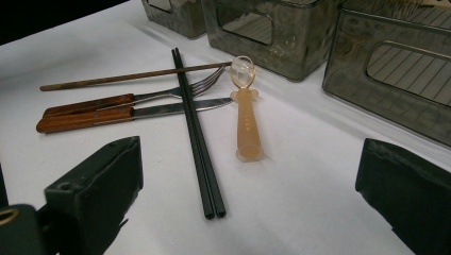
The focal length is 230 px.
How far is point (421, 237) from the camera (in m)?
0.065
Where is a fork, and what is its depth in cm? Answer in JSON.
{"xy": [129, 99], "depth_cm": 24.5}
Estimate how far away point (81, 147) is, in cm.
21.9
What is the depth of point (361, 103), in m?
0.196
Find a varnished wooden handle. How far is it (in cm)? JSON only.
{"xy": [76, 121], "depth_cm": 23.0}
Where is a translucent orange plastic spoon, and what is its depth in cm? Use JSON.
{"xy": [249, 152], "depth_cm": 17.9}
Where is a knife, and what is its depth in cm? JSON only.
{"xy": [116, 115], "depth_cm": 23.0}
